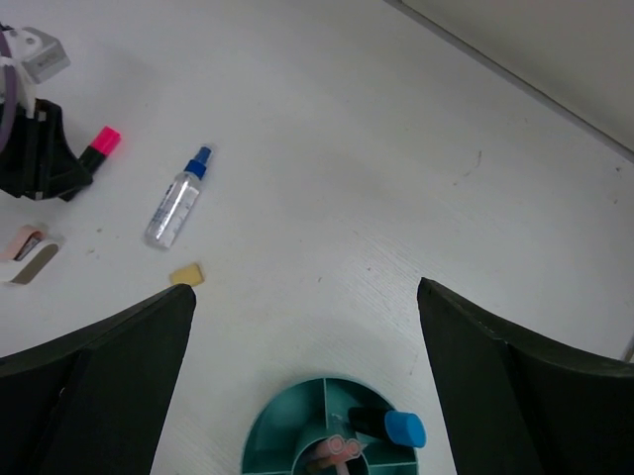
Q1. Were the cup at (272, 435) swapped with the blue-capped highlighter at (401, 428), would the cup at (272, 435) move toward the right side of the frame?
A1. yes

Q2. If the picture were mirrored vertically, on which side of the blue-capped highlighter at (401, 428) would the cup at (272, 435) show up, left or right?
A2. left

